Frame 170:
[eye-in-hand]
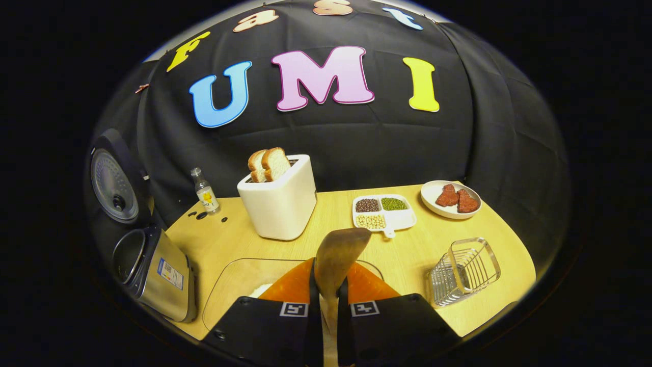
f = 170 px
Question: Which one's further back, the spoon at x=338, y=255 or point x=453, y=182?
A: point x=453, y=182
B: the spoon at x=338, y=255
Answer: A: point x=453, y=182

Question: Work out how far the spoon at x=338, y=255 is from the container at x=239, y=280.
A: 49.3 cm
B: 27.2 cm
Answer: B: 27.2 cm

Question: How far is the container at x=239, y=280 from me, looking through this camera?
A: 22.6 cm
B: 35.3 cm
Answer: A: 22.6 cm

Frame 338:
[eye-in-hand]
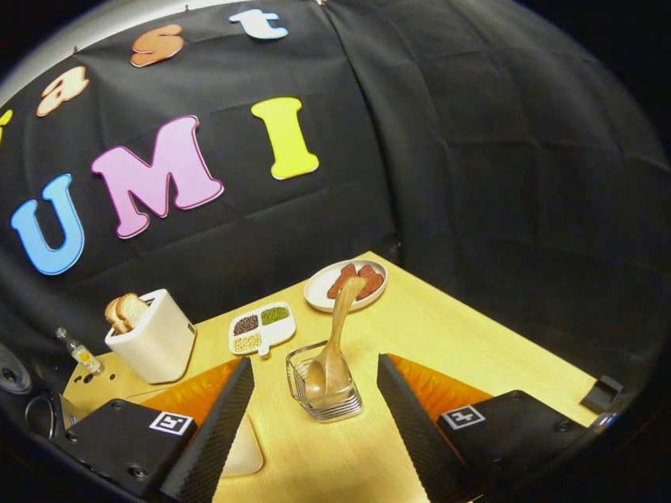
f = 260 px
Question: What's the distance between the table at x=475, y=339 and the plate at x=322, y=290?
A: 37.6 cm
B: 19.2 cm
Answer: A: 37.6 cm

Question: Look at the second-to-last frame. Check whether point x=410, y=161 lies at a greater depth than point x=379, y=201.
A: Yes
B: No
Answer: A: Yes

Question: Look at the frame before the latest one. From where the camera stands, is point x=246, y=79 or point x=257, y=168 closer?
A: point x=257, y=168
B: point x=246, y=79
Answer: A: point x=257, y=168

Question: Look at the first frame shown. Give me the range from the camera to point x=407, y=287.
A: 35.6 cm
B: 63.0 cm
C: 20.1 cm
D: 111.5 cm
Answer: C: 20.1 cm

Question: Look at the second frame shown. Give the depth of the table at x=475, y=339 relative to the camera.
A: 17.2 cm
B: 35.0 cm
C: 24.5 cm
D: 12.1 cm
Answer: B: 35.0 cm

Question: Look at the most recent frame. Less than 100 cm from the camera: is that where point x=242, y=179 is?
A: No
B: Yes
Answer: B: Yes

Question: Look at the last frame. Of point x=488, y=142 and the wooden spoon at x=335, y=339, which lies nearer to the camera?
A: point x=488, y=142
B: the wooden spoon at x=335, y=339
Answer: B: the wooden spoon at x=335, y=339

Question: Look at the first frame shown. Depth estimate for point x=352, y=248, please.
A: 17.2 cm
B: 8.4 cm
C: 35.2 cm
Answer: B: 8.4 cm

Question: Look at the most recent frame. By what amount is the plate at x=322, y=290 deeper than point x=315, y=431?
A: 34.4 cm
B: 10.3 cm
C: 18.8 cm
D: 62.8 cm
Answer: A: 34.4 cm

